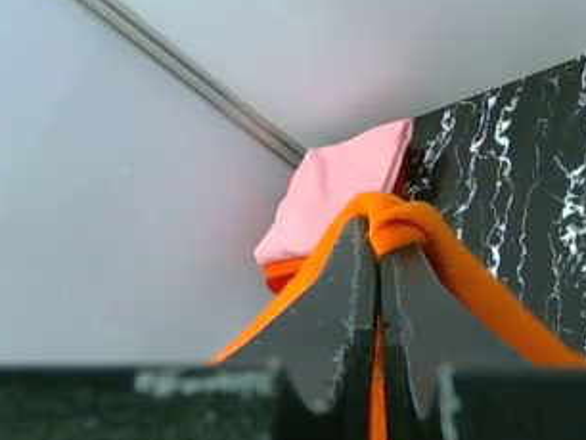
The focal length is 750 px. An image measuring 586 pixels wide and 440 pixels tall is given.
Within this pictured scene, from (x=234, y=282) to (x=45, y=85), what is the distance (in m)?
0.389

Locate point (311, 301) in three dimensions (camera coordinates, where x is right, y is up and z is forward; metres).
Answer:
(0.003, -0.011, 0.105)

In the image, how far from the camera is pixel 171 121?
1145 mm

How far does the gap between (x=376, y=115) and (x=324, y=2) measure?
0.774 feet

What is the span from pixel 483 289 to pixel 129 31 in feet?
3.439

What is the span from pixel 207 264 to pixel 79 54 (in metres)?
0.350

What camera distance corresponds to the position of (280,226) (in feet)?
3.625

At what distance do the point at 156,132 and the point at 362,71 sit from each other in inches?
12.45

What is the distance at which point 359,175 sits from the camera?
1048 mm

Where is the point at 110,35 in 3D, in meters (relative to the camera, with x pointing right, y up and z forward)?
(-0.264, 0.270, 1.106)

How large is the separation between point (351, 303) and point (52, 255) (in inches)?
37.37

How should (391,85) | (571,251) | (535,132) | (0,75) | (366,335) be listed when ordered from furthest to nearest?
(391,85), (0,75), (535,132), (571,251), (366,335)

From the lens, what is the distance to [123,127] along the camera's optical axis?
43.06 inches

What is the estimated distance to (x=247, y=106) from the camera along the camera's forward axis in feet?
4.000

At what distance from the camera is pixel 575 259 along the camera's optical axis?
76.1 cm

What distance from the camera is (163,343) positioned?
107.4cm

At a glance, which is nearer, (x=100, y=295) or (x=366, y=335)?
(x=366, y=335)

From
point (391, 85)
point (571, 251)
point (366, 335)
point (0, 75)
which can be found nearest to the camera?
point (366, 335)

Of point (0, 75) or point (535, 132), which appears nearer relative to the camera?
point (535, 132)

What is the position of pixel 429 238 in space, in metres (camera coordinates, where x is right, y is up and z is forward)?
(0.025, -0.003, 0.134)

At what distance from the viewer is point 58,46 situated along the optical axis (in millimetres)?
1050

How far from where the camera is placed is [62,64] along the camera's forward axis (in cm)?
105.1
